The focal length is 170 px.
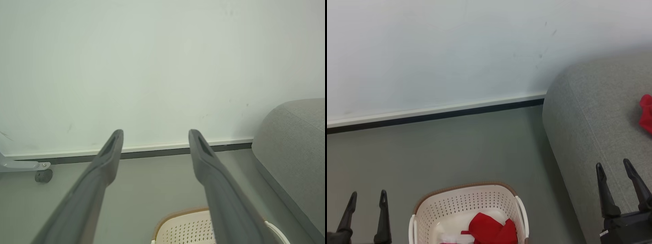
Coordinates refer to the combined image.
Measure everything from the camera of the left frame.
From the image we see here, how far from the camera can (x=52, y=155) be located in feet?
2.299

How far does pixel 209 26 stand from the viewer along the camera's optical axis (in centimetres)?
56.0

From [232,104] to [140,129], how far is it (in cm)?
41.3

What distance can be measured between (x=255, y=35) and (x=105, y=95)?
58.3 cm

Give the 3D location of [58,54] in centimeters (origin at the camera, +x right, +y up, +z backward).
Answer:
(-34.2, 22.3, -52.6)

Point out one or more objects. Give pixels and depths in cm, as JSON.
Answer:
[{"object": "caster", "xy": [43, 176], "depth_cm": 60.6}]

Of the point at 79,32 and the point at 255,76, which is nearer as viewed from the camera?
the point at 79,32

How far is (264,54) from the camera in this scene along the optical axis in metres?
0.636

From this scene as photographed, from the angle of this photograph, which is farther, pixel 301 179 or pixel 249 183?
pixel 249 183

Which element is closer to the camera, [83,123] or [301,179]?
[301,179]

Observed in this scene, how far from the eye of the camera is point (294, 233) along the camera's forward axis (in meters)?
0.508

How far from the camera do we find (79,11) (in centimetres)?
48.3

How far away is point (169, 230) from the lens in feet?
1.367

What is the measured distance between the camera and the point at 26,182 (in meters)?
0.637

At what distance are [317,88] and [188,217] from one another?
2.686ft

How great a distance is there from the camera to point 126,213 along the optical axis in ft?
1.843

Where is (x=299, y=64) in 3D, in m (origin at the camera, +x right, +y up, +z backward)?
(0.557, 0.234, -0.677)

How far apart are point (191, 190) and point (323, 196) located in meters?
0.396
